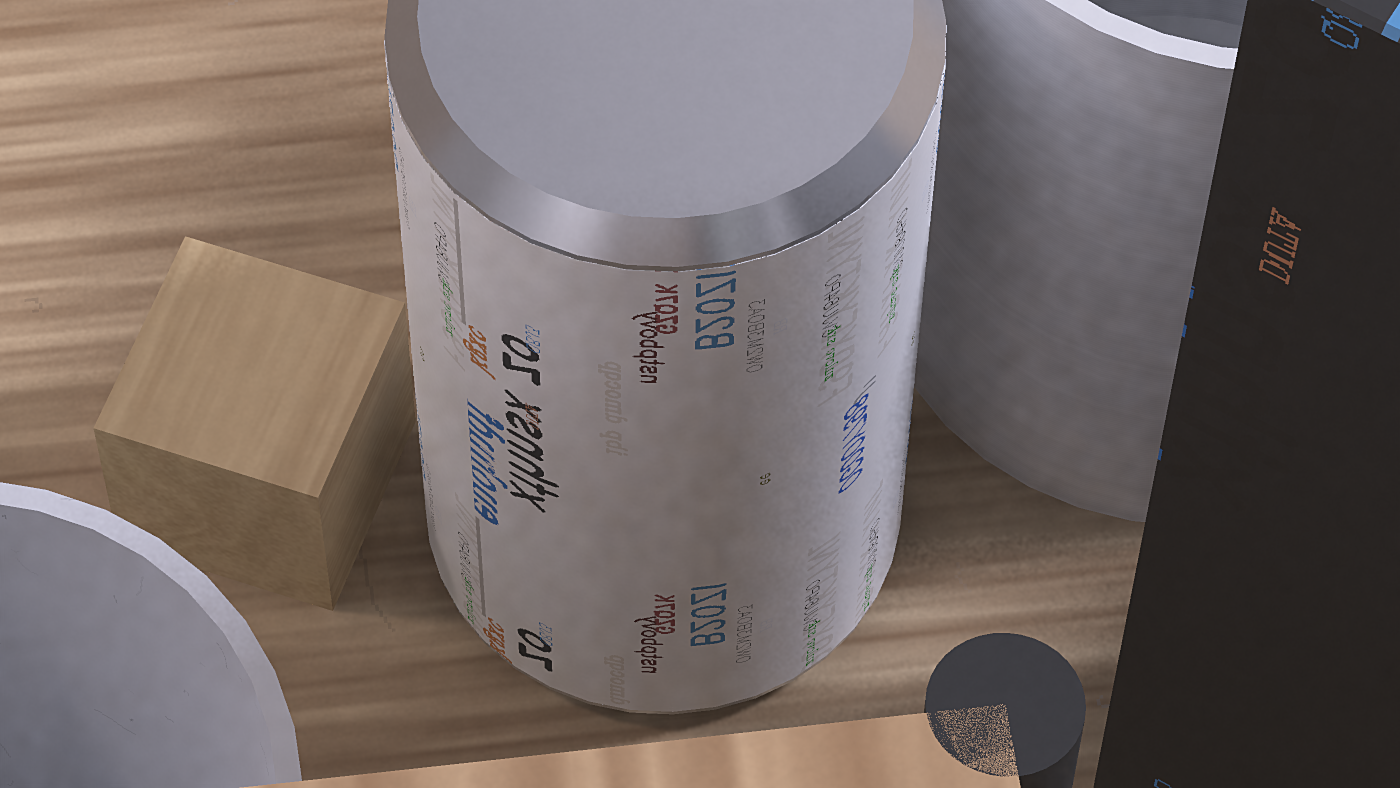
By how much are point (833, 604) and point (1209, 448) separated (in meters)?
0.13

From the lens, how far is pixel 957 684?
0.41m

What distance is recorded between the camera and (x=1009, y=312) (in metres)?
0.60

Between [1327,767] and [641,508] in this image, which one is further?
[641,508]

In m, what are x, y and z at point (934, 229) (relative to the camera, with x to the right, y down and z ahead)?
(0.031, -0.022, 0.604)

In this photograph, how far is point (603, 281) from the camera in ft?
1.69

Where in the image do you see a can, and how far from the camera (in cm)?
(664, 324), 52.2 cm

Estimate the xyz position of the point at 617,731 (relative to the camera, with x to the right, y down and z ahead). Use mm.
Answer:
(-11, 46, 613)

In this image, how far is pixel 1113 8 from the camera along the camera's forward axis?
0.67 meters

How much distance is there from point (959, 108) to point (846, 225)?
0.06 metres

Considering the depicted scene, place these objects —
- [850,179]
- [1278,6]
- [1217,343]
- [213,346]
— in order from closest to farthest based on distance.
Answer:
[1278,6], [1217,343], [850,179], [213,346]

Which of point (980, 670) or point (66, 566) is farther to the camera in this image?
point (66, 566)

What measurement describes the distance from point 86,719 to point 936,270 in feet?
0.43

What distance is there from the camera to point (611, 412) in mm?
541

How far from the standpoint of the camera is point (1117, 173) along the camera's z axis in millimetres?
559

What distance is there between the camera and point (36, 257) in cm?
65.1

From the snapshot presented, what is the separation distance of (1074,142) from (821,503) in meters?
0.06

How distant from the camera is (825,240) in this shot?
51.7cm
